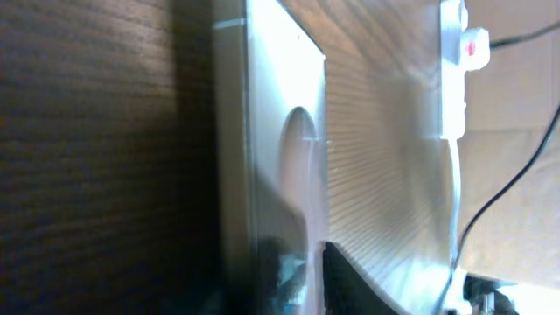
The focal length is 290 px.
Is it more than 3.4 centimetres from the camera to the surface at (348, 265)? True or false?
true
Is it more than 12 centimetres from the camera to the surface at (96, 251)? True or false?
false
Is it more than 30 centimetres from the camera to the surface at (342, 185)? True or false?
false
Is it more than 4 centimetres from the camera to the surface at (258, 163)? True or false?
true
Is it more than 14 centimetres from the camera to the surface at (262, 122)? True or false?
false
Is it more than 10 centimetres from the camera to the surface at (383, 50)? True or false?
true
